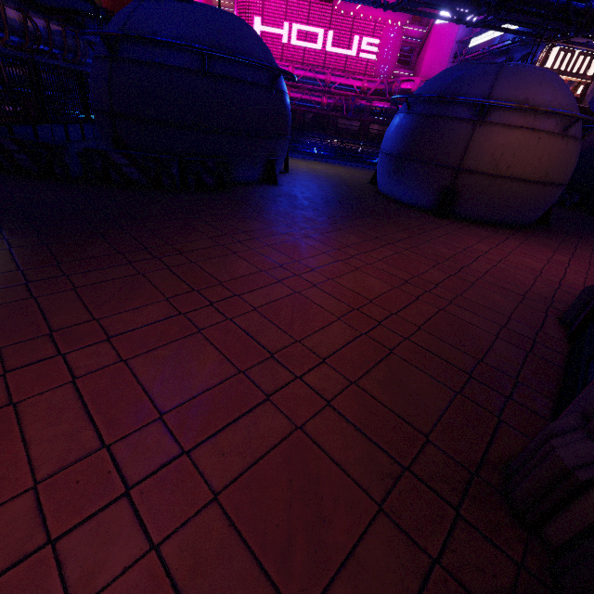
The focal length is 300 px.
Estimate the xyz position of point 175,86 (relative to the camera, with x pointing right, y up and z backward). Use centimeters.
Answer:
(-366, 636, -898)

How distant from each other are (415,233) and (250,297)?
6.38m

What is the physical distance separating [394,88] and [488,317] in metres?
42.0

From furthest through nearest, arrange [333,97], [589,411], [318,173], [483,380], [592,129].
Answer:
1. [333,97]
2. [318,173]
3. [592,129]
4. [483,380]
5. [589,411]

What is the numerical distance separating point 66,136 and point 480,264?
49.4 ft

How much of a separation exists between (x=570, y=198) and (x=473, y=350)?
21969mm

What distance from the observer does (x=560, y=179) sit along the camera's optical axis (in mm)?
10711

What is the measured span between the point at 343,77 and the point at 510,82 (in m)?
37.3

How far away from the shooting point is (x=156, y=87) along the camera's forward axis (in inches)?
353

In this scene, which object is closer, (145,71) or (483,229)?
(145,71)

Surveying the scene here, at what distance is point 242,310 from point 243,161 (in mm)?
8359

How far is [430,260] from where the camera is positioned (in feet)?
23.3

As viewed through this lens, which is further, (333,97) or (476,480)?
(333,97)

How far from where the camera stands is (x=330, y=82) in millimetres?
39875

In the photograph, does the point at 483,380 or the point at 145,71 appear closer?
the point at 483,380

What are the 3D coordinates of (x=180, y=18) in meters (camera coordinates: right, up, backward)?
(-3.51, 8.39, -8.94)

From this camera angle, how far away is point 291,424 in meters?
2.78

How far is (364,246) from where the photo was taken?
7281mm

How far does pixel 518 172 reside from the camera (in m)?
10.2

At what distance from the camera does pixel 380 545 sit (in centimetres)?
207

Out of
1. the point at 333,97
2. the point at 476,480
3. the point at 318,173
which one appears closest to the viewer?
the point at 476,480

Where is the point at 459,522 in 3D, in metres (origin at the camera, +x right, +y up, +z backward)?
(1.24, -1.72, -2.27)

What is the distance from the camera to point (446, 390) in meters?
3.46
